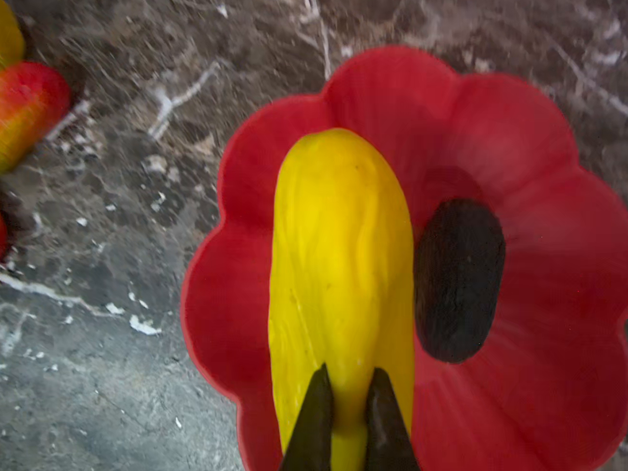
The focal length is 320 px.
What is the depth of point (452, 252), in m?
0.190
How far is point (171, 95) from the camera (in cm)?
24.0
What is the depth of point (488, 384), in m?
0.205
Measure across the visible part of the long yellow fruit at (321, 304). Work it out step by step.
Real span ≈ 5.0 cm
Edges: (270, 305), (413, 304)
Apparent span = sqrt((413 - 270)^2 + (305 - 304)^2) = 143 px
